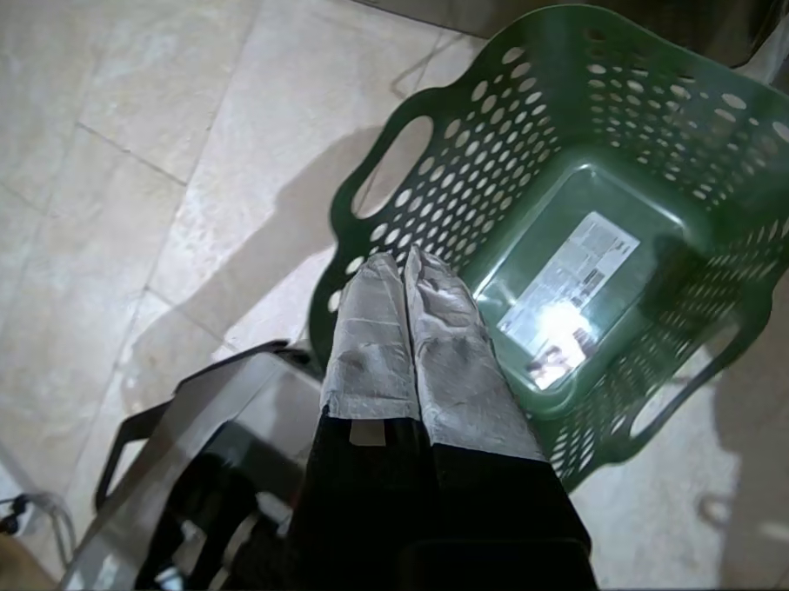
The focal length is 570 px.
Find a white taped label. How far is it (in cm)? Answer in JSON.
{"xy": [544, 323], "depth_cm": 74.8}
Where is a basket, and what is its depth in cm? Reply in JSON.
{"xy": [614, 191], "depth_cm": 71.7}
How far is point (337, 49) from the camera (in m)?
0.926
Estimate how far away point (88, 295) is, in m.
1.159
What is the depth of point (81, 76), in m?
1.204
